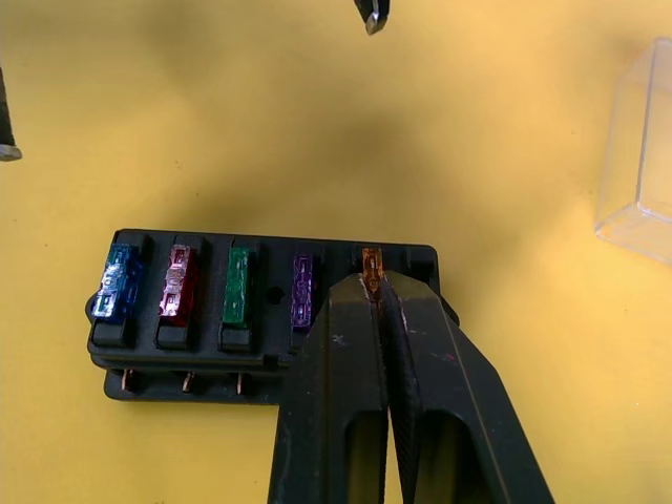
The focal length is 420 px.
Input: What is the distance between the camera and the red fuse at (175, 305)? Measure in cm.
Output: 10.5 cm.
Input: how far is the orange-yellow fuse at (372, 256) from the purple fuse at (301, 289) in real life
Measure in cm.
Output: 2.1 cm.
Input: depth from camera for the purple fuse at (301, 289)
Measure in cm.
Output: 11.4 cm.
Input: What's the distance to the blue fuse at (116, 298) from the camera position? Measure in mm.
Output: 104 mm.
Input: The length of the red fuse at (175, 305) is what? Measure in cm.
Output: 2.1 cm.
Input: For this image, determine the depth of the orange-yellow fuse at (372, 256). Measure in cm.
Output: 11.4 cm.
